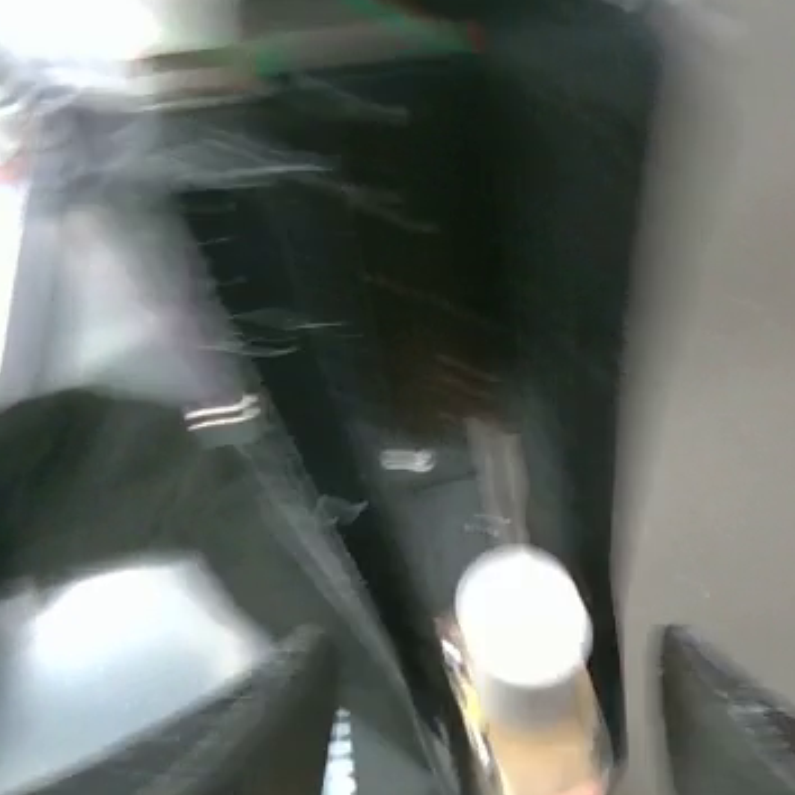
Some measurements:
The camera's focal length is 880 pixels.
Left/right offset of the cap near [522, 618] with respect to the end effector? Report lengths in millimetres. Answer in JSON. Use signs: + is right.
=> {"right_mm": 4}
